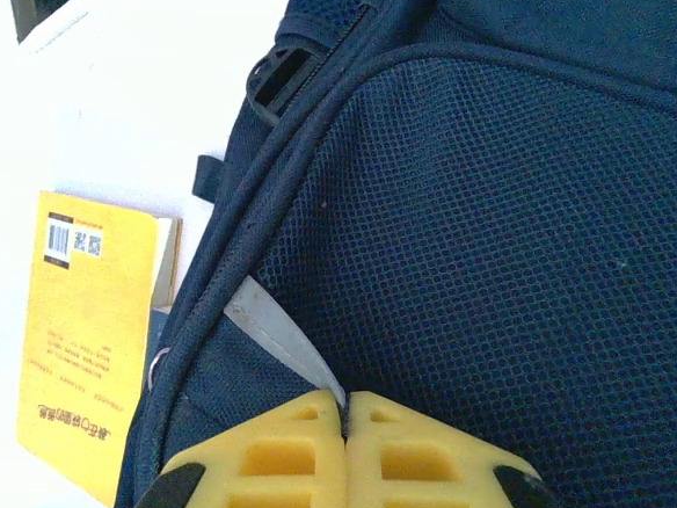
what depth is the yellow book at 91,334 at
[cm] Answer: 32.4 cm.
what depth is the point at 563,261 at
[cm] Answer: 10.5 cm.
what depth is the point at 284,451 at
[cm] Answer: 7.2 cm.
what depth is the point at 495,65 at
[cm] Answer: 12.9 cm.
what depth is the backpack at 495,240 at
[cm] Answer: 11.0 cm.
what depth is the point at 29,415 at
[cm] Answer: 36.0 cm.
